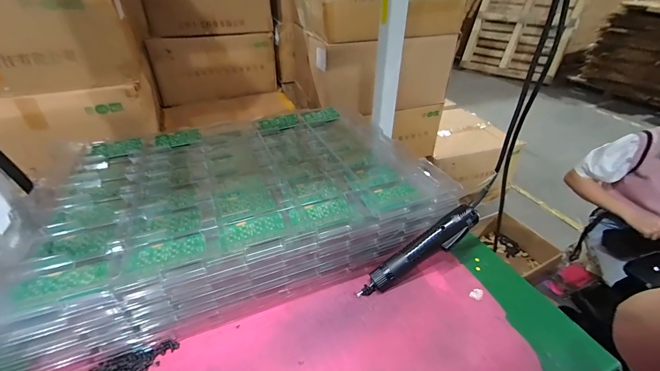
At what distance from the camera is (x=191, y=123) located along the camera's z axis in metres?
1.35

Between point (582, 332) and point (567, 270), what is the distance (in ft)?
3.46

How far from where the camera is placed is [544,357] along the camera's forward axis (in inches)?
16.05

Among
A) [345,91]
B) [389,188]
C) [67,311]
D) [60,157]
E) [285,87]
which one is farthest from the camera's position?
[285,87]

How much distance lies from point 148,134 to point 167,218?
604mm

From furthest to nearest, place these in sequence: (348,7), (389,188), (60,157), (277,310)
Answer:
(348,7) → (60,157) → (389,188) → (277,310)

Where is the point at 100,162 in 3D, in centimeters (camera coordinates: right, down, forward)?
(-45.5, -4.5, 61.0)

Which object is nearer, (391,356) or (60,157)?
(391,356)

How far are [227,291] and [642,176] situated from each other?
1.36 meters

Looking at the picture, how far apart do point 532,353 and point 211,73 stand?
4.919 ft

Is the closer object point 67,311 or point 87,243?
point 67,311

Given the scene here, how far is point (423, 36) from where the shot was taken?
52.37 inches

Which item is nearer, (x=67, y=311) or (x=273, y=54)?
(x=67, y=311)

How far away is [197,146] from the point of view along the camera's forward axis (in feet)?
2.15

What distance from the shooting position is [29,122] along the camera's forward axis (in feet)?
2.65

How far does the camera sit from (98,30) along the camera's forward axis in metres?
0.79

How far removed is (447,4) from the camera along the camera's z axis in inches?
47.08

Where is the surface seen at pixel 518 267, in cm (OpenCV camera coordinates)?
(90.8, 39.3, 148.1)

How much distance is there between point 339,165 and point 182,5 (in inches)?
48.54

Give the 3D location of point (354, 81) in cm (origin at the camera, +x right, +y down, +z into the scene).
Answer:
(9.0, -38.5, 114.1)

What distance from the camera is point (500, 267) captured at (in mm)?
528

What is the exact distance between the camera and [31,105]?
79.5cm

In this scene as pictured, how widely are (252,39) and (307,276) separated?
128.7 centimetres
